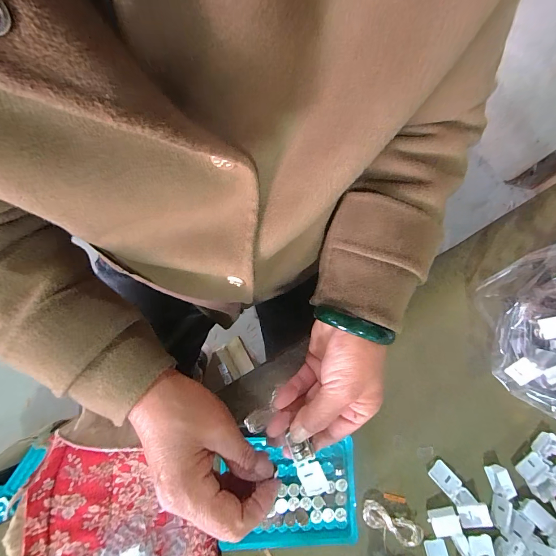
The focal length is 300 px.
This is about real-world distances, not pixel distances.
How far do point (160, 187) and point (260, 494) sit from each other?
0.708ft

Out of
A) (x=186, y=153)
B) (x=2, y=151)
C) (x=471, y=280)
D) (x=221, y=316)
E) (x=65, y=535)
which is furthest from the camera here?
(x=221, y=316)

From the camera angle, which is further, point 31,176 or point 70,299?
point 70,299

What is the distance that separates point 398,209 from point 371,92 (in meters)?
0.108

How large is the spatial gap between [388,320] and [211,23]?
20.6cm

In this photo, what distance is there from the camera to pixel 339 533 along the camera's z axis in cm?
29.0

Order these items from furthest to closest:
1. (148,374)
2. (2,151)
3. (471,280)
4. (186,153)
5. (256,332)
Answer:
(256,332) → (471,280) → (148,374) → (186,153) → (2,151)

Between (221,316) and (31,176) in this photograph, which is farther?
(221,316)

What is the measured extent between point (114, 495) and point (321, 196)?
320 mm

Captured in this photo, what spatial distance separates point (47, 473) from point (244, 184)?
1.046 ft

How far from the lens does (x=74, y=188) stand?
16.2cm

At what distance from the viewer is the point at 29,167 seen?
14.8cm

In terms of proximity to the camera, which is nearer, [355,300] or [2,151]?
[2,151]

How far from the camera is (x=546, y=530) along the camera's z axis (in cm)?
28.3

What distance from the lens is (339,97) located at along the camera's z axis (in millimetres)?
165

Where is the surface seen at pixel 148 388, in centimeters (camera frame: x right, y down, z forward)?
(-9.3, 7.9, 22.2)

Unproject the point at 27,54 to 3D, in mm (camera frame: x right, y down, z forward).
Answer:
(-74, -66, 90)

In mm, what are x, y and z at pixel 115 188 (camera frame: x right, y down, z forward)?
(-91, -51, 171)

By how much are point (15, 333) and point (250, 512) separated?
0.657 feet

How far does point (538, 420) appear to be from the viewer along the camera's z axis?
0.319 metres

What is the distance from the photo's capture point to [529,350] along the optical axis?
1.018 feet

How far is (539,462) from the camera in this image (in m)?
0.304

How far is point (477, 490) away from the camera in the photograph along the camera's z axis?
30.6 cm
